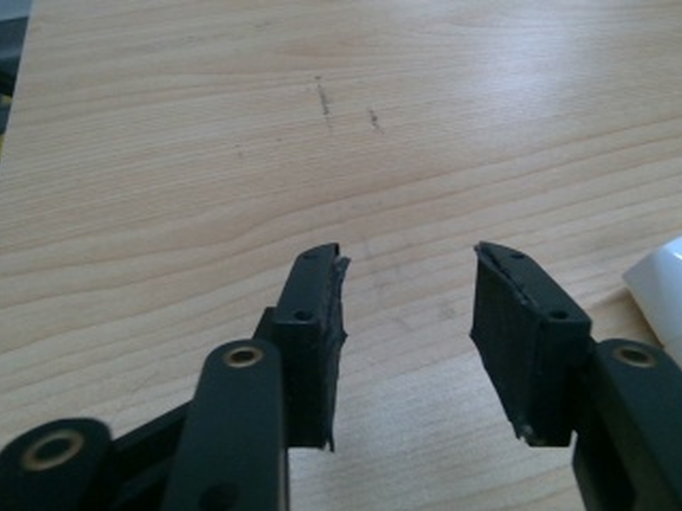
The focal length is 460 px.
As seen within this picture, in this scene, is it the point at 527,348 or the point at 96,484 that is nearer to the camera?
the point at 96,484

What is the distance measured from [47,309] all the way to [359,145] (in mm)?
139

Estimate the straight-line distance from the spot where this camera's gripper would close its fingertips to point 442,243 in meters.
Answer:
0.07

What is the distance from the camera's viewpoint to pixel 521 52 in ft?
0.78

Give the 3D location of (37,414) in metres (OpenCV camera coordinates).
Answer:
(-0.098, 0.051, 0.153)

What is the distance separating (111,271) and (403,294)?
0.11m

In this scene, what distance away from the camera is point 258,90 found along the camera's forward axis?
0.23m

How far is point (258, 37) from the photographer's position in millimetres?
257

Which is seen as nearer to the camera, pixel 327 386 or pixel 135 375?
pixel 327 386

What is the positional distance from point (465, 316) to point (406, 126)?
0.10m

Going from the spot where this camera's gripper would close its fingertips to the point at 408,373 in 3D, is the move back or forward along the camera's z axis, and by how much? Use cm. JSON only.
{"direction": "forward", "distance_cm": 4.1}

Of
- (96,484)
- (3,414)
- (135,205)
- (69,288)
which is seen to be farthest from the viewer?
(135,205)

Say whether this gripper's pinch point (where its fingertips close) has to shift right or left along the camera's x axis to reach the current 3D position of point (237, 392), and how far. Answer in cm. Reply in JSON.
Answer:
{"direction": "left", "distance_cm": 2.9}

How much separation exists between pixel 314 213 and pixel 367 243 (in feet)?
0.09

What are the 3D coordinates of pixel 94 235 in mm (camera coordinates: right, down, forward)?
(-99, -8, 191)

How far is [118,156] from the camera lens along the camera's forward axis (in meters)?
0.21

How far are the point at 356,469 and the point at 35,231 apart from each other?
0.16 meters

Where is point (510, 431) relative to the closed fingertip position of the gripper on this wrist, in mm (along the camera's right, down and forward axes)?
(37, 52, 29)

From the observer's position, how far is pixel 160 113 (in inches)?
8.98

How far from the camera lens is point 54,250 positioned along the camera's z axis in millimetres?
188

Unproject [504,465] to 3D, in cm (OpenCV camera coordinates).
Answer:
(4.9, 6.2, 13.5)

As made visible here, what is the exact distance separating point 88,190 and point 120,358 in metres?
0.08

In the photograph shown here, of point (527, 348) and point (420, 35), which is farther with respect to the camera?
point (420, 35)

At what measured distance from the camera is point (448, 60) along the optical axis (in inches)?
9.32

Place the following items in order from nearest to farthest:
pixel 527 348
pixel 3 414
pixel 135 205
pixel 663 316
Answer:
pixel 527 348
pixel 663 316
pixel 3 414
pixel 135 205

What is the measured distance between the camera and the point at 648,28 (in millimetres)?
243

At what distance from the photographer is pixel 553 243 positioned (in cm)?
17.5
